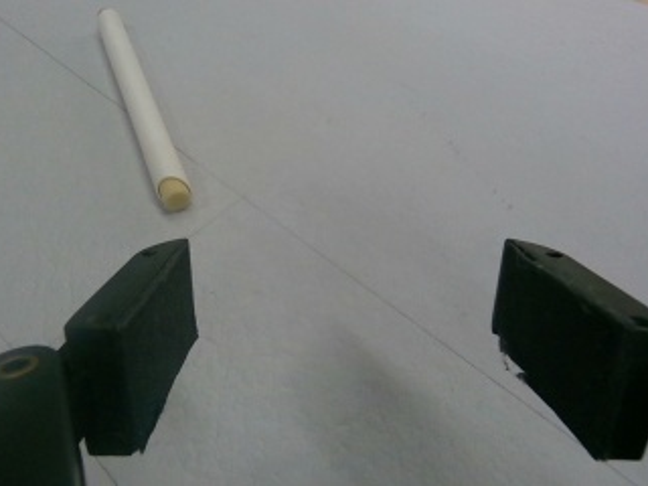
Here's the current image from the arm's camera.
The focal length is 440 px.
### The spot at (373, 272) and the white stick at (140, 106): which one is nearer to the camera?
the spot at (373, 272)

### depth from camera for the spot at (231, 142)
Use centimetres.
19.2 centimetres

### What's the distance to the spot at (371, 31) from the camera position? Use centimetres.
25.6 centimetres

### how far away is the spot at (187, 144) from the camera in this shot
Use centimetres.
19.0 centimetres

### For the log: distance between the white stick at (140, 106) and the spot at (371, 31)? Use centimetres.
14.2 centimetres

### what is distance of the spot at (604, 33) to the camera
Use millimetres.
272 millimetres

